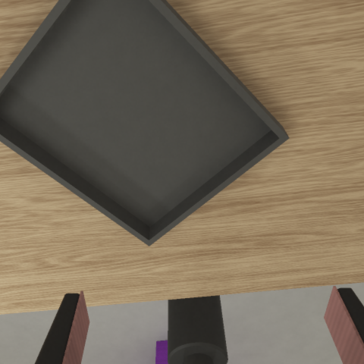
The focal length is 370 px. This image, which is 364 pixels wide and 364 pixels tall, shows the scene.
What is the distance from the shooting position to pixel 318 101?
35.0cm

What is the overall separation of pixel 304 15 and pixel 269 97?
7.3 cm

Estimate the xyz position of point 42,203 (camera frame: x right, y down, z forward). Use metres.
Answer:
(-0.154, 0.024, 0.408)

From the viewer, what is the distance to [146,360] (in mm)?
1640

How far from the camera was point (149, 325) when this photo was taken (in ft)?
4.92

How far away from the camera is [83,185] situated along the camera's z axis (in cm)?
37.9

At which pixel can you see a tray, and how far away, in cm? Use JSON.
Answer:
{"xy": [129, 112], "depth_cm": 34.8}

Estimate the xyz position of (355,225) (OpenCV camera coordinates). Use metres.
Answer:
(0.200, 0.049, 0.435)

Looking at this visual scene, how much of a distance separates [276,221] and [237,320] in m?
1.18

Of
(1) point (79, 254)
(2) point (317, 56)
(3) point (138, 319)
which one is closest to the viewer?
(2) point (317, 56)

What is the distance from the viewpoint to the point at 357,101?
0.35 metres

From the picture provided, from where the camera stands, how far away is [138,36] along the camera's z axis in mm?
311

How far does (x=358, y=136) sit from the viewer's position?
372 millimetres

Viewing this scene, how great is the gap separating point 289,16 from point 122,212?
247 millimetres

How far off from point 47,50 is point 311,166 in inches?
10.93

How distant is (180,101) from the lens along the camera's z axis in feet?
1.13

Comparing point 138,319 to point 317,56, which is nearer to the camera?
point 317,56

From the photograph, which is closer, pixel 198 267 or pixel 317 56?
pixel 317 56
